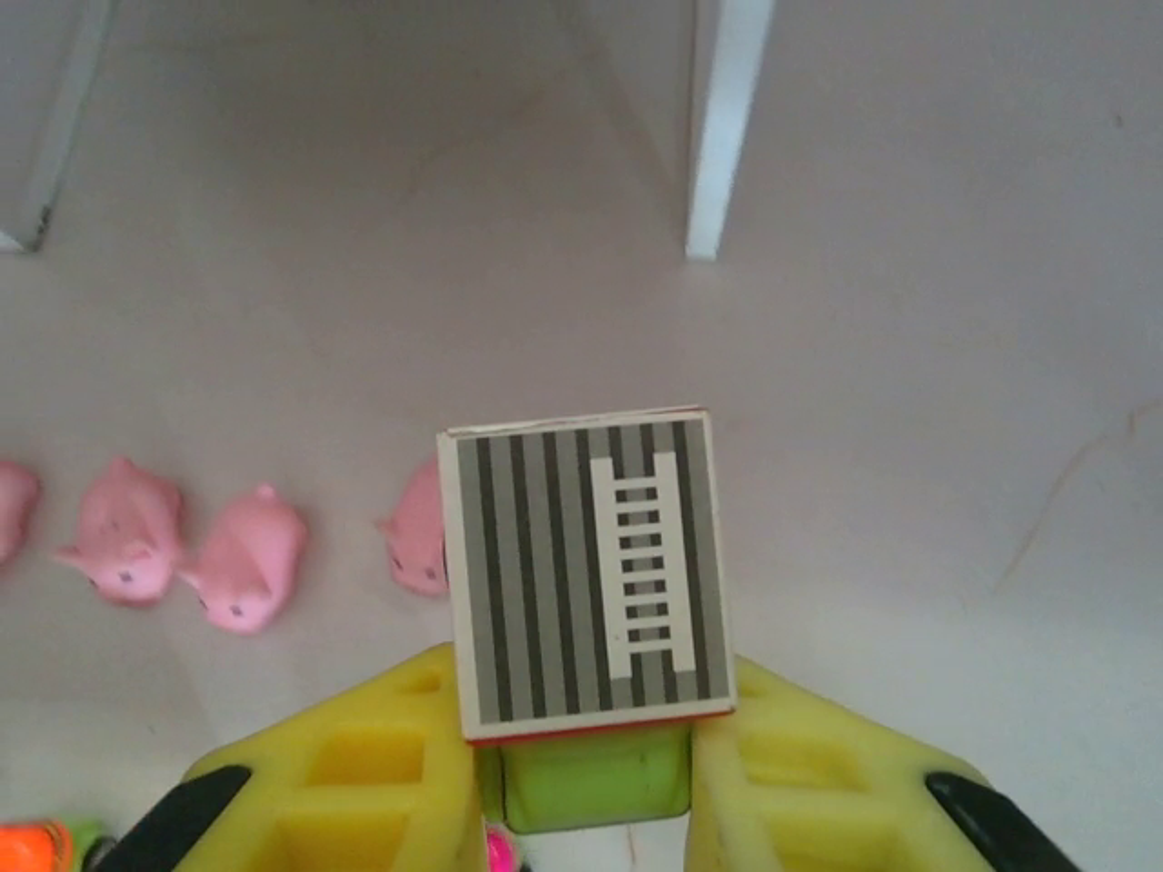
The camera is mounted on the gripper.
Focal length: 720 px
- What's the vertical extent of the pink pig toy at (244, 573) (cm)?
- 2.6 cm.
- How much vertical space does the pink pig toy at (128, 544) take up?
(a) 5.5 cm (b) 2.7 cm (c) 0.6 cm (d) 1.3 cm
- (b) 2.7 cm
